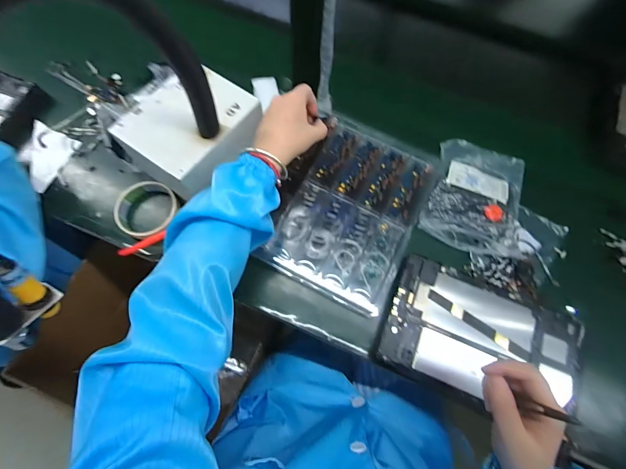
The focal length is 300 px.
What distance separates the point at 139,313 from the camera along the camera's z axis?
10.74 inches

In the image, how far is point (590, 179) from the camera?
23.42 inches

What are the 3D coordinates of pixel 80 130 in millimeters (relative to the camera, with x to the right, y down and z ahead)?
(-391, -175, 510)

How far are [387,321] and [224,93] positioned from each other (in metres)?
0.376

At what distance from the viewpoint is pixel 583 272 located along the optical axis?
54.7 centimetres

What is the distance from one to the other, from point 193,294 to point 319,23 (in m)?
0.373

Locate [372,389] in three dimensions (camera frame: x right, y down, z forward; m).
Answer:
(0.099, 0.257, 0.503)

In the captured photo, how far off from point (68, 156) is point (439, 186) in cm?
59.4

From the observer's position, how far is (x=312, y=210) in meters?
0.447

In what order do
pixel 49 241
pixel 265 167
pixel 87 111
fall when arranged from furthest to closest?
pixel 49 241
pixel 87 111
pixel 265 167

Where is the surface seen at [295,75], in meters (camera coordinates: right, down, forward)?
(-0.028, -0.253, 0.481)

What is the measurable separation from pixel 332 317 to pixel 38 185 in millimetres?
495

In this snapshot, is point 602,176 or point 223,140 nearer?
point 223,140

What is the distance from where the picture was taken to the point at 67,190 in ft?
1.573

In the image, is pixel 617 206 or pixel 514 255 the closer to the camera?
pixel 514 255

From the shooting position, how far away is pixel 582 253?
53.3cm

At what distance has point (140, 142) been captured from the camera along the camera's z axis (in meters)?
0.381

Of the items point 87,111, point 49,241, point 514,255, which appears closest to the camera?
point 514,255

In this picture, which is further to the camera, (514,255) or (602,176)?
(602,176)

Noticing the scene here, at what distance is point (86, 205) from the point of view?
47.3 centimetres

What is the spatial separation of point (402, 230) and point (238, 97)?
11.67 inches

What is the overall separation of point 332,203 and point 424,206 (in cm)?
14.4

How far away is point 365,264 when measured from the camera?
16.65 inches
